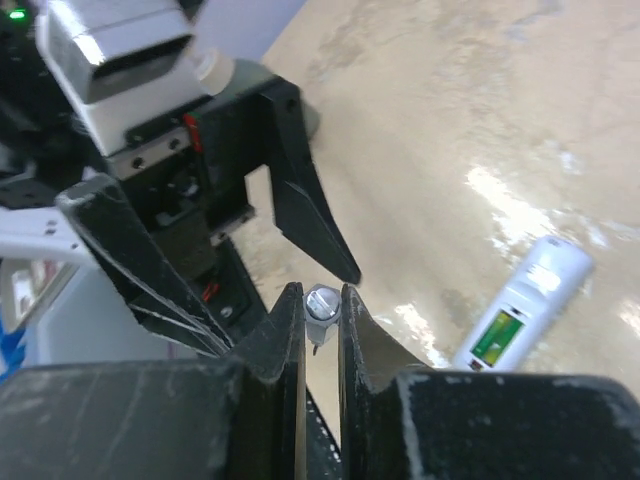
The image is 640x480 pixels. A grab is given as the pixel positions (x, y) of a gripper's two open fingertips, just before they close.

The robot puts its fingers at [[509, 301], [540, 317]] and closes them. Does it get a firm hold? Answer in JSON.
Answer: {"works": false, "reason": "too_narrow"}

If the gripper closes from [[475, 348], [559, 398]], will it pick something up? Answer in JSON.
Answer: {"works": false, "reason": "finger_hits_object"}

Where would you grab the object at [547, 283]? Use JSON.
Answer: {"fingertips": [[490, 288], [563, 333]]}

